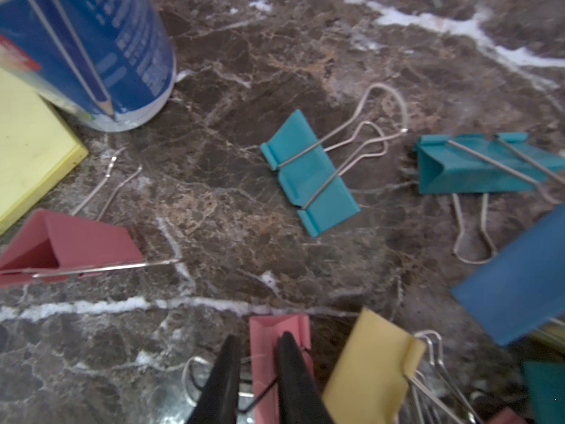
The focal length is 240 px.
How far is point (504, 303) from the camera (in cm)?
8.0
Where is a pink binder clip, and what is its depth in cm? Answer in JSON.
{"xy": [268, 327], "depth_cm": 10.9}
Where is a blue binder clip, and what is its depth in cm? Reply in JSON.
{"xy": [313, 186], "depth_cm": 11.0}
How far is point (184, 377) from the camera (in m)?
0.116
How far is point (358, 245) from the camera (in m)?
0.120
